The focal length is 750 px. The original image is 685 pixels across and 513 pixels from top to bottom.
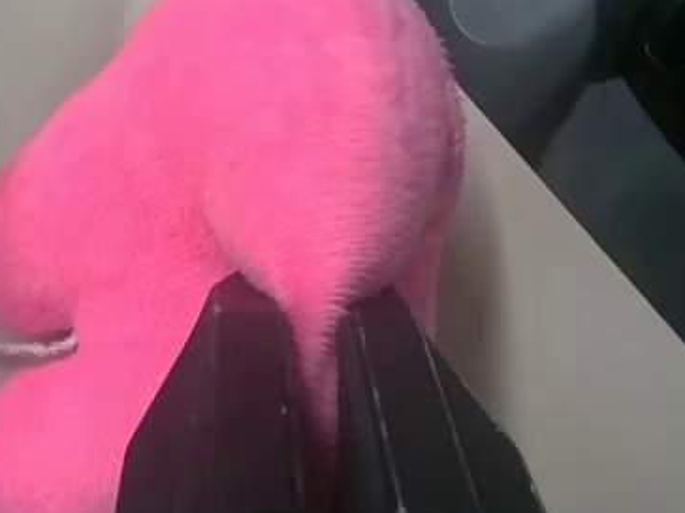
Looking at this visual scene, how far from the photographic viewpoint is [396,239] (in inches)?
3.16

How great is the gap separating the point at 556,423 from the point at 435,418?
0.105 m

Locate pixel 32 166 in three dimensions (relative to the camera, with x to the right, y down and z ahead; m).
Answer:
(-0.052, -0.015, 0.120)

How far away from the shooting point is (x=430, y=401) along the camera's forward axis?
0.225 feet

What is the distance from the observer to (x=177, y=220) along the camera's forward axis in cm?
10.2

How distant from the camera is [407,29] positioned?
0.091 meters

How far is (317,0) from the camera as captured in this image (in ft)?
0.300

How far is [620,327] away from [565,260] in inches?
0.74

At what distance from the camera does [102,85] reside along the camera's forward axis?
0.115 meters

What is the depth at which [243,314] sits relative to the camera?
0.244ft

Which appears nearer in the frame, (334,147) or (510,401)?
(334,147)

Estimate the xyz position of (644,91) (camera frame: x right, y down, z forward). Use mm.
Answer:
(138, -77, 359)

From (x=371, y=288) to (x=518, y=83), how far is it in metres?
0.284

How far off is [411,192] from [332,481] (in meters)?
0.031

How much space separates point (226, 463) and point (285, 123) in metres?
0.041

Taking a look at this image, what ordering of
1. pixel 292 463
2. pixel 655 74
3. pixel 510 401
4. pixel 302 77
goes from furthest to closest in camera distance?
pixel 655 74, pixel 510 401, pixel 302 77, pixel 292 463

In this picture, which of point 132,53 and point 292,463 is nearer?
point 292,463

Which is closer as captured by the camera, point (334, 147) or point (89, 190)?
point (334, 147)

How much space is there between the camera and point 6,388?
12.2 centimetres

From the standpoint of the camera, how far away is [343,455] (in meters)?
0.071

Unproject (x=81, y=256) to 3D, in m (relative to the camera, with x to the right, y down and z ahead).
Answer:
(-0.042, 0.000, 0.115)

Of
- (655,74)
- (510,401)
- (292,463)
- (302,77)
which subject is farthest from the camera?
(655,74)

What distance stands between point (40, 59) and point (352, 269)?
0.561 feet
